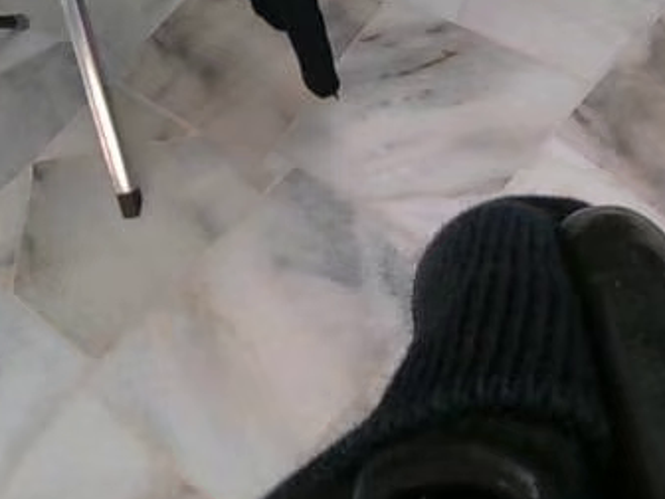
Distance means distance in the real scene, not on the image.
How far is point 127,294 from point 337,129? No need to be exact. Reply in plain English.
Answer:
Around 334 mm, point to point.
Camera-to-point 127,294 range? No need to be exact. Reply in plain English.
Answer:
Roughly 1004 mm from the viewpoint.
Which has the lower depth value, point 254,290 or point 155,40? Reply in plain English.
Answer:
Looks like point 254,290.
